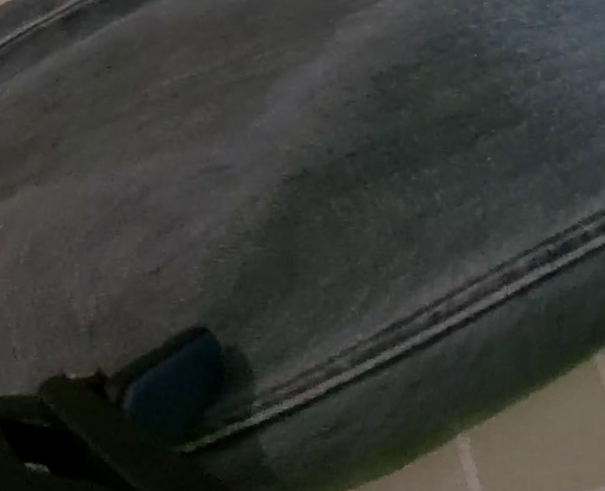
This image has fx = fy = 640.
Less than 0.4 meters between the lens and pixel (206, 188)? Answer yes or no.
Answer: Yes.
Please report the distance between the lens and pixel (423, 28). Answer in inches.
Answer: 8.3
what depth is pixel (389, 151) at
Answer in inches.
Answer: 7.3
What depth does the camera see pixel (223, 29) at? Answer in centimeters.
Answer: 23.0
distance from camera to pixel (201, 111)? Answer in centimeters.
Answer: 20.8
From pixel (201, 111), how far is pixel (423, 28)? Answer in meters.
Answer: 0.082
